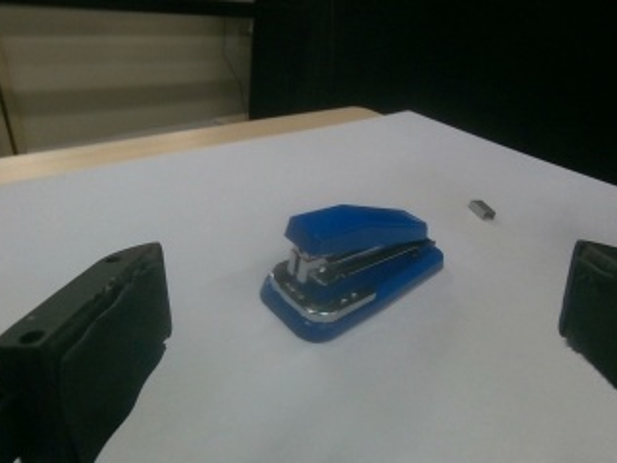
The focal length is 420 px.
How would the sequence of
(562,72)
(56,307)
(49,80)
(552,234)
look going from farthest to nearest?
1. (49,80)
2. (562,72)
3. (552,234)
4. (56,307)

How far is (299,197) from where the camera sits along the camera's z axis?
1.220 feet

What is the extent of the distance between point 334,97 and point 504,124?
1.837 feet

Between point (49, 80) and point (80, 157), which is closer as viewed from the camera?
point (80, 157)

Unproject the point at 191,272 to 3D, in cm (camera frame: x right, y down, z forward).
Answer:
(-7.4, 2.6, 26.7)

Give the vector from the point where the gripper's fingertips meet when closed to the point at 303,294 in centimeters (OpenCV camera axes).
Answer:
(-1.5, 2.8, 12.4)

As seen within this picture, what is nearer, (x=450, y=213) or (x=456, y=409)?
(x=456, y=409)

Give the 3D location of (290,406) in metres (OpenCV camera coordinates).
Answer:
(-0.009, 0.082, 0.196)

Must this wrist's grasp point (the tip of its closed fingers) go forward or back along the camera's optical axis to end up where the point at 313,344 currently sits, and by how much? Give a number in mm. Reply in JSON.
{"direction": "forward", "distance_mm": 117}

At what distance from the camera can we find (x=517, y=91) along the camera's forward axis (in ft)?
2.659

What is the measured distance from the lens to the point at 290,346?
22.7 centimetres

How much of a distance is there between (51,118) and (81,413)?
5.072 ft

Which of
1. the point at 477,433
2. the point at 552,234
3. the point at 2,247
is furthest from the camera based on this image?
the point at 552,234

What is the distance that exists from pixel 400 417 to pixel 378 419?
1.1 cm

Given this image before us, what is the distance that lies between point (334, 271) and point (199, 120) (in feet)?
5.422

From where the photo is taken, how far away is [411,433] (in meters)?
0.191

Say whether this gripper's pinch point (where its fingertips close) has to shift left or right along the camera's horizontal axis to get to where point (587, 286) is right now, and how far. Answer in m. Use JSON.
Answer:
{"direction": "right", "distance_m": 0.042}

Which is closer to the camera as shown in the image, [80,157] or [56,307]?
[56,307]

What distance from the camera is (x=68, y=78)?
1.326 meters

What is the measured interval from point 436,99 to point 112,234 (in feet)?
2.827

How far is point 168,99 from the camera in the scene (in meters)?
1.607

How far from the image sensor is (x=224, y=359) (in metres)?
0.214

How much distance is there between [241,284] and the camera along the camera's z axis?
10.42 inches

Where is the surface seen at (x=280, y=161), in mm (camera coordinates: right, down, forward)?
(-29, -73, 434)

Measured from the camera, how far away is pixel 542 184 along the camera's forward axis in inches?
18.79

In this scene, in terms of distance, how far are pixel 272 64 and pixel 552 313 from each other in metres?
1.411

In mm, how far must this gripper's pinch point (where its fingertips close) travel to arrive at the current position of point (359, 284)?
143
